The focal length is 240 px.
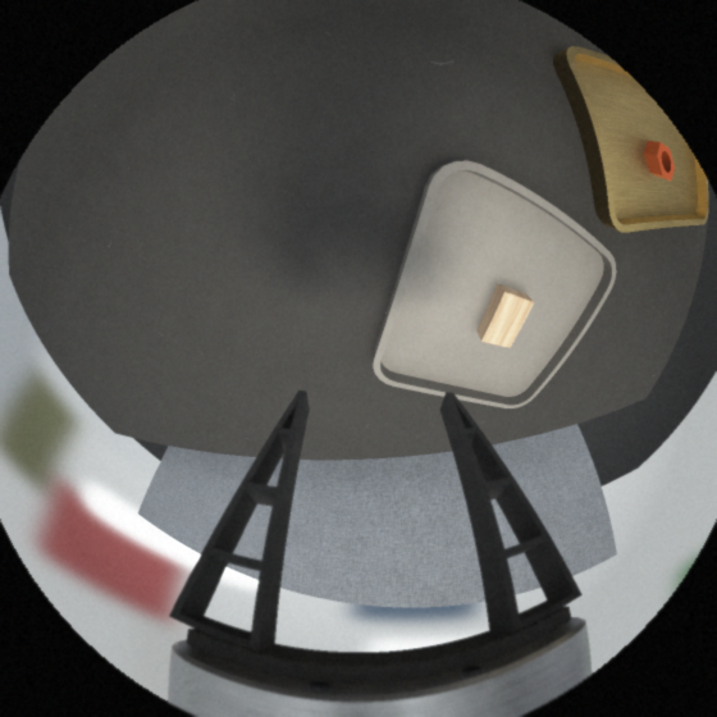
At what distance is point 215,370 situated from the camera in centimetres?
26.0

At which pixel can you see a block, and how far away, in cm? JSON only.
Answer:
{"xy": [505, 316], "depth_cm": 15.8}

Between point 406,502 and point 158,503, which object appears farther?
point 158,503

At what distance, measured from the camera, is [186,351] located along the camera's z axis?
24.5 centimetres

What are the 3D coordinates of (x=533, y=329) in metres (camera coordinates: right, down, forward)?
(0.155, -0.026, 0.178)

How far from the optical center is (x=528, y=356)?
0.197 metres

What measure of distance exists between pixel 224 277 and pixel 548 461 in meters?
0.755

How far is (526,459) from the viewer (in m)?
0.496

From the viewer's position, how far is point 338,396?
262 mm

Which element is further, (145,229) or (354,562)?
(354,562)

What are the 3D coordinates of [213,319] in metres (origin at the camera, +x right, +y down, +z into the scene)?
(-0.144, -0.039, 0.211)

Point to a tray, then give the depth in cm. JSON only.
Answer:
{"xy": [464, 283], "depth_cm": 16.3}

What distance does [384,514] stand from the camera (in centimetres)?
51.9

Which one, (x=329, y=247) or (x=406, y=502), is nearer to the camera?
(x=329, y=247)

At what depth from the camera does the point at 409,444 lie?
31.7 centimetres

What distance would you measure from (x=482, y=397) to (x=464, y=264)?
0.139 m

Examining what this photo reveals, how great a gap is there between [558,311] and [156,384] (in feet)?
1.762

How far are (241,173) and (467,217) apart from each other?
0.523 feet

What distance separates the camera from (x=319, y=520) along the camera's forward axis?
543mm
